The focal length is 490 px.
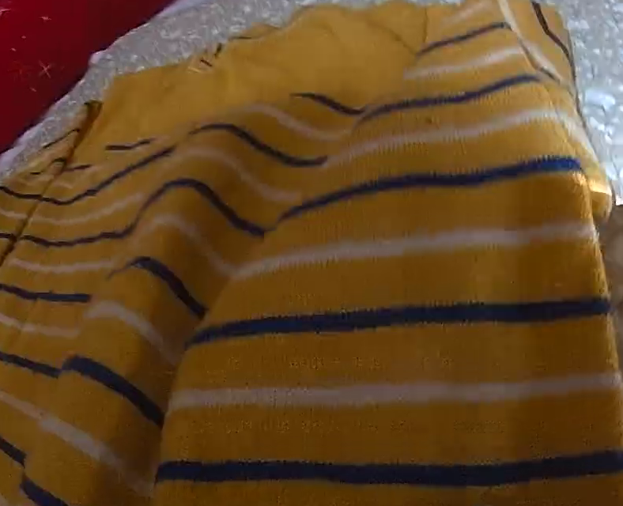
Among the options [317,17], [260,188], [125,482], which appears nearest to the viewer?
[125,482]

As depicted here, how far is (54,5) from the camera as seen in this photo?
1.914 feet

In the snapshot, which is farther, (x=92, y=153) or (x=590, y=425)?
(x=92, y=153)

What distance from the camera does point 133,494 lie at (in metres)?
0.129

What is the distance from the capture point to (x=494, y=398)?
0.110 meters

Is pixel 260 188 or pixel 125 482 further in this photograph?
pixel 260 188

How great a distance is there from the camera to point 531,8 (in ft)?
0.678

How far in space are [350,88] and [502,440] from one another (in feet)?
0.599

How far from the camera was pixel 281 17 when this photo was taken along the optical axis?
14.42 inches

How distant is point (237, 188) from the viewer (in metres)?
0.195

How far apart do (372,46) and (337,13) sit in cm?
5.2

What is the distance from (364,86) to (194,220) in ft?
0.366

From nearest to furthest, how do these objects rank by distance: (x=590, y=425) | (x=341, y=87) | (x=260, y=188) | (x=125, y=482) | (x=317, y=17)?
1. (x=590, y=425)
2. (x=125, y=482)
3. (x=260, y=188)
4. (x=341, y=87)
5. (x=317, y=17)

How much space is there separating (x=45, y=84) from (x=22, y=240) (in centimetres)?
41.9

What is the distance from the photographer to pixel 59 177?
0.336 m

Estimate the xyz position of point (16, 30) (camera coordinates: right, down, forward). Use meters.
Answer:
(-0.385, -0.340, 0.539)

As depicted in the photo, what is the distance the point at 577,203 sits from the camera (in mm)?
122

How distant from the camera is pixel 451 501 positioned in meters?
0.100

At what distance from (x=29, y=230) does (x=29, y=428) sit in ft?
0.540

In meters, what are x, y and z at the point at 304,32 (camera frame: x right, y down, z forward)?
(-0.001, -0.139, 0.282)

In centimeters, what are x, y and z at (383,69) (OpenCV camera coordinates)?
(3.7, -9.4, 23.2)

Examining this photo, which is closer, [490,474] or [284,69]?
[490,474]

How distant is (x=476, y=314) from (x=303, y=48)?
0.210 meters
